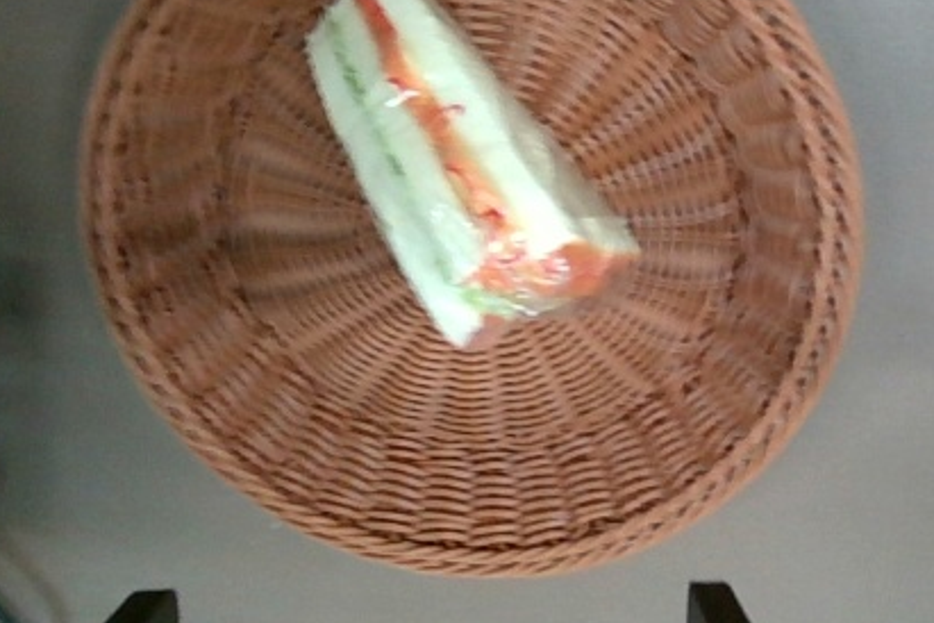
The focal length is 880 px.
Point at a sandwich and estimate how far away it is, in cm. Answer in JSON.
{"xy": [464, 162], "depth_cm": 26.5}
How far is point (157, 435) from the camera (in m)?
0.432
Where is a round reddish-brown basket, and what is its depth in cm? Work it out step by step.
Location: (144, 283)
Opposite edges: (85, 203), (860, 203)
Apparent span = 860 - 85 = 775 px
Physical span ≈ 28.8 cm
Distance from the camera = focal length * physical span / apparent span = 880 * 28.8 / 775 = 32.7 cm
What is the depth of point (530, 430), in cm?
40.6
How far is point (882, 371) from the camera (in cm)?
40.1
